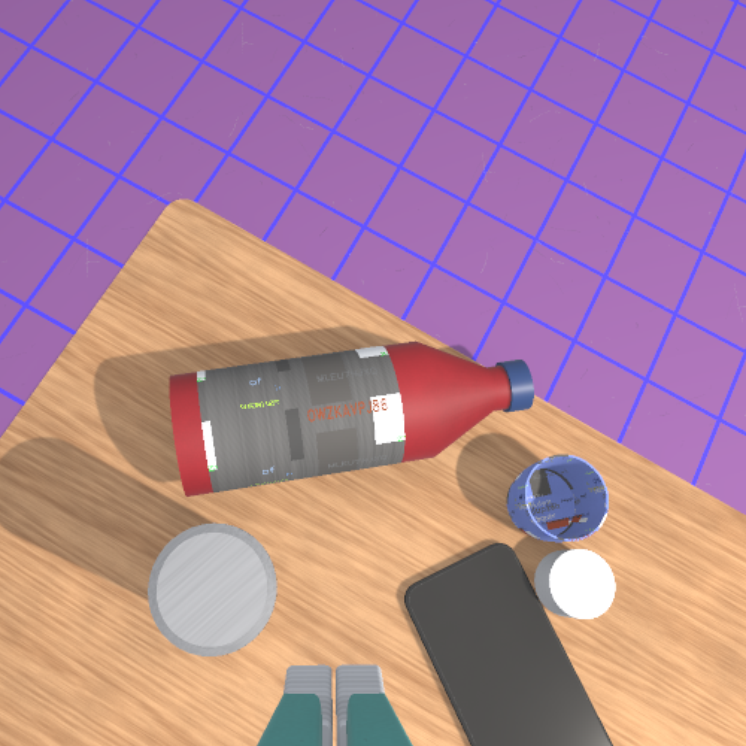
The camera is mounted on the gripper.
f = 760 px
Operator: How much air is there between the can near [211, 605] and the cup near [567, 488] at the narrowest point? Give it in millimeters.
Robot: roughly 144 mm
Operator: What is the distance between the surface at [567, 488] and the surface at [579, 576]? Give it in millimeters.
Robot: roughly 56 mm
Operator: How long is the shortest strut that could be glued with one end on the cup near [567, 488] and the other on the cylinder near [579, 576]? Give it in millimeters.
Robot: roughly 5 mm
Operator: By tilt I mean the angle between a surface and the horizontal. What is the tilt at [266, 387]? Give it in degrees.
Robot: roughly 23 deg
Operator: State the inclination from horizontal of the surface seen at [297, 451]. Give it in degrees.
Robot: roughly 42 deg
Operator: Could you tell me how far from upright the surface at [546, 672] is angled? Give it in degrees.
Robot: roughly 90 deg
